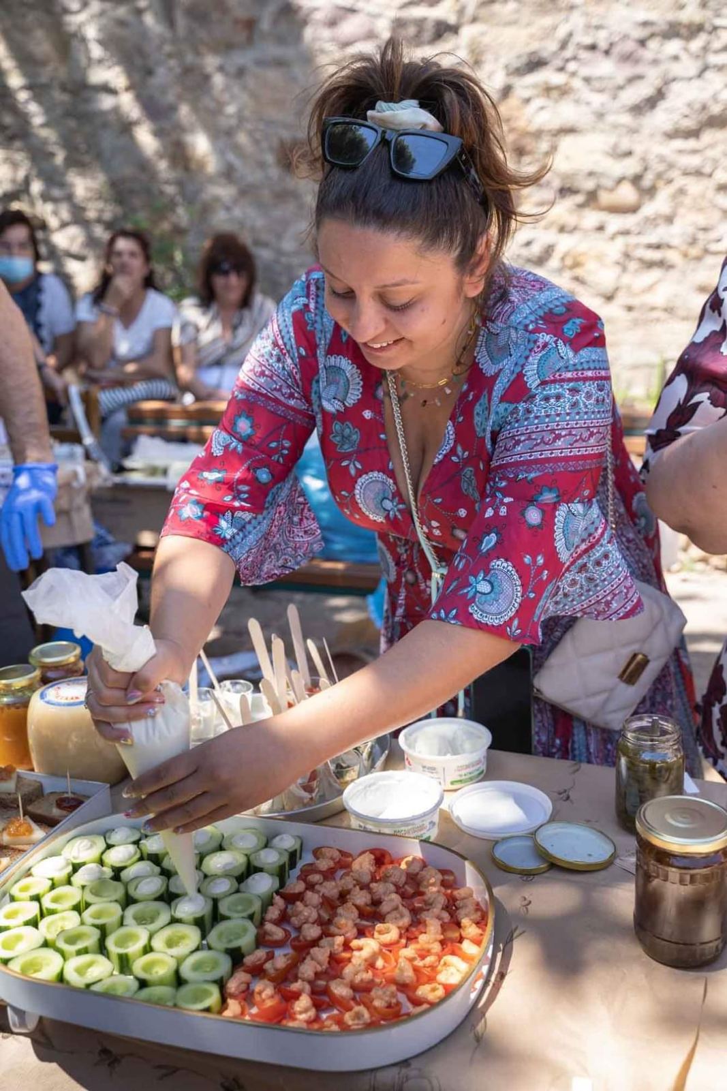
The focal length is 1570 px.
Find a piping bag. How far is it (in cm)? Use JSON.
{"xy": [127, 655], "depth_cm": 138.7}
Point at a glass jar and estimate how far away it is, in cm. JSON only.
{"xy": [646, 765], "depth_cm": 151.1}
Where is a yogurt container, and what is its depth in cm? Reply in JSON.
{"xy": [395, 804], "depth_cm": 156.9}
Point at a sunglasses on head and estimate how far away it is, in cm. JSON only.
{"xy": [402, 150], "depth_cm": 150.7}
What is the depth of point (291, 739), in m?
1.381
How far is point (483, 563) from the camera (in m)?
1.496
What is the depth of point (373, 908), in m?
1.411
